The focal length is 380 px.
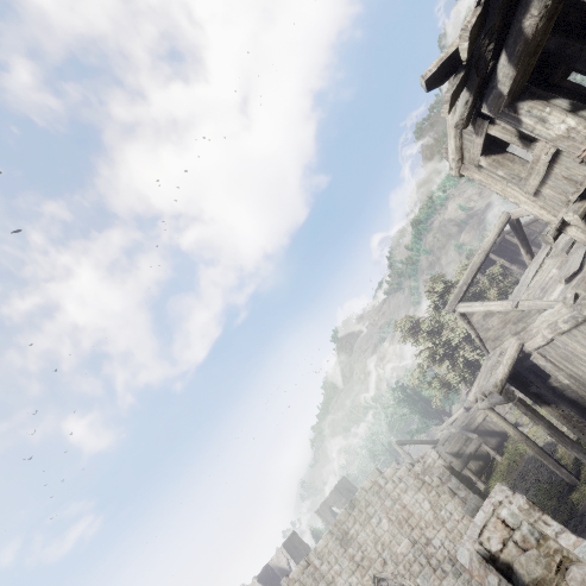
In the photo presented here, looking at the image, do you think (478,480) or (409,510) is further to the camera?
(478,480)

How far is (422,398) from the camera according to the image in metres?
47.6

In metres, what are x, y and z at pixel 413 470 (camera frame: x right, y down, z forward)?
(5.94, 8.79, 18.58)

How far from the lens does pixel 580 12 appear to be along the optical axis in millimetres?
7122

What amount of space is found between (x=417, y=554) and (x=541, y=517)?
1536cm

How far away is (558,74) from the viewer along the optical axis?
938cm

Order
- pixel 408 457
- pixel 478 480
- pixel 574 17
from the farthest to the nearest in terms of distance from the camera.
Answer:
pixel 408 457, pixel 478 480, pixel 574 17

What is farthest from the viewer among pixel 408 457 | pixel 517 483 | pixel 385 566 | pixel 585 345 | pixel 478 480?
pixel 408 457

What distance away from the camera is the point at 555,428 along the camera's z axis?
14177 mm

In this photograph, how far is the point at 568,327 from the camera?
12045 mm

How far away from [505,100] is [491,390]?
11.9m

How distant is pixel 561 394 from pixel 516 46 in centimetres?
1522

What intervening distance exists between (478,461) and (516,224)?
21303mm

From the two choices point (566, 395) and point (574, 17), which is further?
point (566, 395)

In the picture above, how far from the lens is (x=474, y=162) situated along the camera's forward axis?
342 inches

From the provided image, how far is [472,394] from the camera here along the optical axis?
19.2 metres

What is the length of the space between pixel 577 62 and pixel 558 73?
2549 millimetres

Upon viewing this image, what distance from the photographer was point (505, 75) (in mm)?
6445

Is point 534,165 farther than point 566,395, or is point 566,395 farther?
point 566,395

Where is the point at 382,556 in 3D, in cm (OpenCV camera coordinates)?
(423, 1249, 1756)

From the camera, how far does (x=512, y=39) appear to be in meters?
5.96

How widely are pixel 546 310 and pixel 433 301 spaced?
53.3ft

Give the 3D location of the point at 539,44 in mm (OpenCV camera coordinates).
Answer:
(3659, -3670, 5883)
